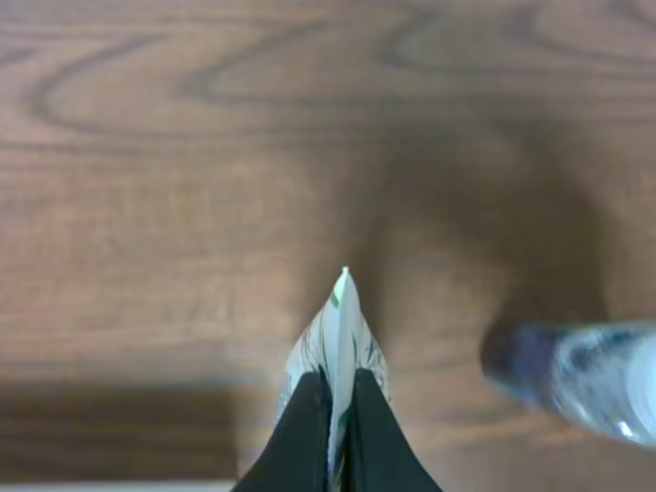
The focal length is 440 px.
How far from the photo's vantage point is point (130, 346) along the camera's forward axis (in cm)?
27.0

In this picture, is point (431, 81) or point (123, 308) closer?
point (123, 308)

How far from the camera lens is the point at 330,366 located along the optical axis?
0.088m

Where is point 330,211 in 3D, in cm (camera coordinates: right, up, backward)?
(0.2, 2.2, -28.1)

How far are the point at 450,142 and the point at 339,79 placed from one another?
0.085 m

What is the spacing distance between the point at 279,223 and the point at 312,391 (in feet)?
0.668

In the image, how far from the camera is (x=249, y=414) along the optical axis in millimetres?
261

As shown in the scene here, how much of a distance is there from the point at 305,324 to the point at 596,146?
221mm

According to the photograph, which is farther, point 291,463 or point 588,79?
point 588,79

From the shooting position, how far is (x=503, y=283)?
271 mm

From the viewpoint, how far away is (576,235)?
27.5cm

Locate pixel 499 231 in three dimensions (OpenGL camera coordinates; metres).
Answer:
(0.108, 0.009, -0.276)

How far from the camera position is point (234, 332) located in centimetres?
27.0

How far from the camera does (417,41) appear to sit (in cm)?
30.0

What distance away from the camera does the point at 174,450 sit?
0.849 ft

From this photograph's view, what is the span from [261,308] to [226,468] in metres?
0.093

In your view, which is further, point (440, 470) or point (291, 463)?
point (440, 470)

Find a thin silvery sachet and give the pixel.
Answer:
(340, 328)
